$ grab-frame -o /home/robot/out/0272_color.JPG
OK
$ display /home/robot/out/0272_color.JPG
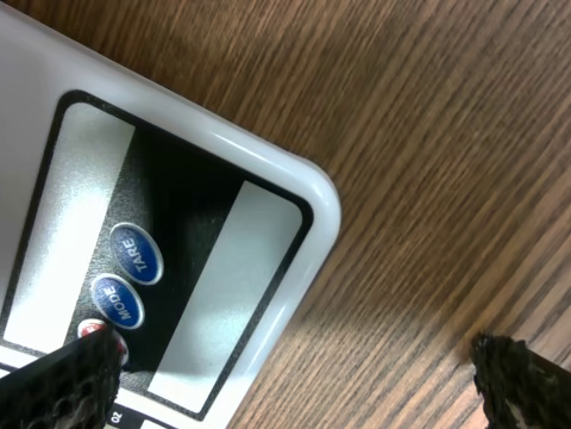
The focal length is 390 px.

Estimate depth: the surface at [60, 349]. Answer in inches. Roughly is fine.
3 inches
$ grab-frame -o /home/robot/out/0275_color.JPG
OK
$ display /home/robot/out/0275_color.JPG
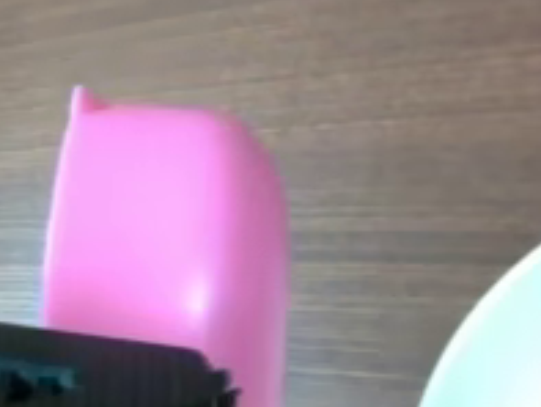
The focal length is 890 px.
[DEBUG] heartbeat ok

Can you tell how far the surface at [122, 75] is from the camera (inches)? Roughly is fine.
18 inches
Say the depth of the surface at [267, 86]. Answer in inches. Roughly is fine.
17 inches
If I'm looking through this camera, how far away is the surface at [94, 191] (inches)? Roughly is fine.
5 inches
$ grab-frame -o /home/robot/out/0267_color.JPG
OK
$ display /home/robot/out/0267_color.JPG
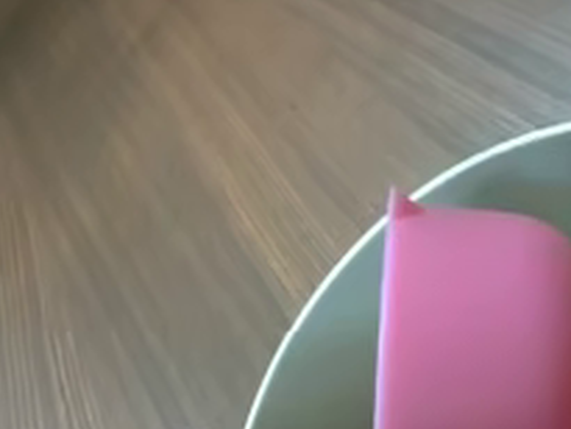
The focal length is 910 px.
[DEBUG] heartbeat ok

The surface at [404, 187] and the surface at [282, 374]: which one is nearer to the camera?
The surface at [282, 374]
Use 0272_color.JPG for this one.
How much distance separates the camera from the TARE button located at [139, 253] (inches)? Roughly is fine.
3 inches
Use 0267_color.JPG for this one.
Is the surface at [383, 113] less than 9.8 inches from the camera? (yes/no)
No
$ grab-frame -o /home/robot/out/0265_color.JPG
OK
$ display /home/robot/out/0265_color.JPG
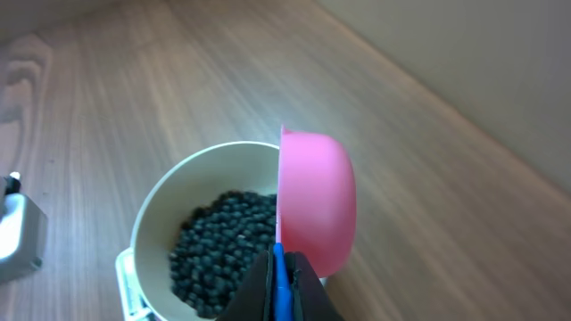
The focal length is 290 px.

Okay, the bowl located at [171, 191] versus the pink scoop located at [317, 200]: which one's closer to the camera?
The pink scoop
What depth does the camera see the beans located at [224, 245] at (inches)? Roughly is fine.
10 inches
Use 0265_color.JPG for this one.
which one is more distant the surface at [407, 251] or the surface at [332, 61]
The surface at [332, 61]
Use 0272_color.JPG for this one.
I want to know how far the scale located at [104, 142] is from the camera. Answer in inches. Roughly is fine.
3 inches
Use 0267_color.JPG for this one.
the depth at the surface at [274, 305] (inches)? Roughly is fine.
16 inches
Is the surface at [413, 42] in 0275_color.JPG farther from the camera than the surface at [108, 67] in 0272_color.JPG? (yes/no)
Yes
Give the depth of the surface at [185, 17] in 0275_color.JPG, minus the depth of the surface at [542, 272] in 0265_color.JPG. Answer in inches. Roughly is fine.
7 inches
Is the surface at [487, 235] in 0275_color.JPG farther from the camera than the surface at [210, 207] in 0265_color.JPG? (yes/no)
Yes
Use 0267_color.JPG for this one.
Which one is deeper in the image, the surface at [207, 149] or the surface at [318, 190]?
The surface at [207, 149]
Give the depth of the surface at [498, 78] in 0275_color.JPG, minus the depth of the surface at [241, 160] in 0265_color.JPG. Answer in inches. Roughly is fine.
4 inches
